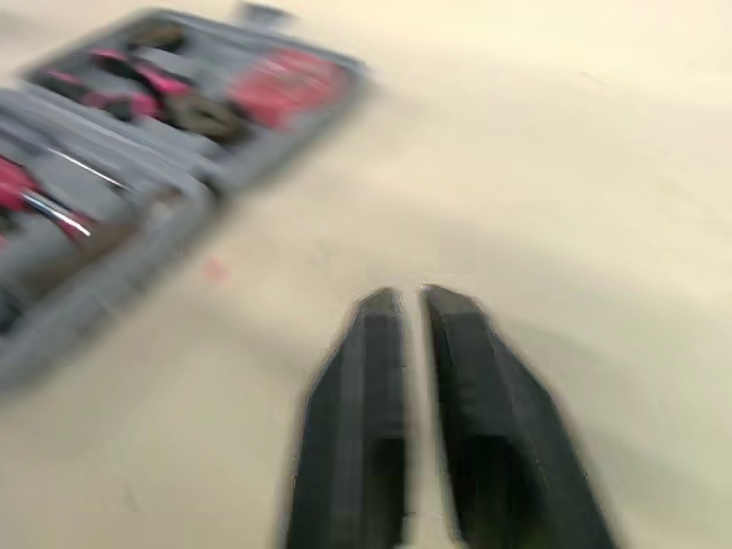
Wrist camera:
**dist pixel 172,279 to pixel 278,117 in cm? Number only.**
10.6

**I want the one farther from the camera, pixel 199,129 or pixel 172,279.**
pixel 199,129

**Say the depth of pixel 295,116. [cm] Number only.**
24.2

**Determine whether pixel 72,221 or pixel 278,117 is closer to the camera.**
pixel 72,221

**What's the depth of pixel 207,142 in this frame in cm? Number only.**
23.0

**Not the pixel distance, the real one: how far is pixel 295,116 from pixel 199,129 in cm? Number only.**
5.1

